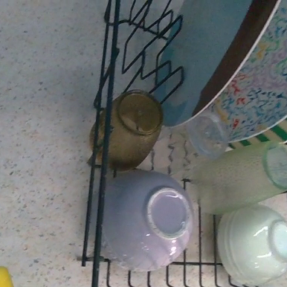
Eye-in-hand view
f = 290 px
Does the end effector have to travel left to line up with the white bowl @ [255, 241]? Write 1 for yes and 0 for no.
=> 0
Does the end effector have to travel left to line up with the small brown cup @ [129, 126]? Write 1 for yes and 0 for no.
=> 1
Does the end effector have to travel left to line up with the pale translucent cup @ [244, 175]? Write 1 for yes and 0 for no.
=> 0
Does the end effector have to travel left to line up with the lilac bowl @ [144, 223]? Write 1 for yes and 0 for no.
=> 1
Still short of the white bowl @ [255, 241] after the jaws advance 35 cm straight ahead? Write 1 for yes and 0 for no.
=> 0
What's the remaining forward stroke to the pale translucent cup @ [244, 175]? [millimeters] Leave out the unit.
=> 236
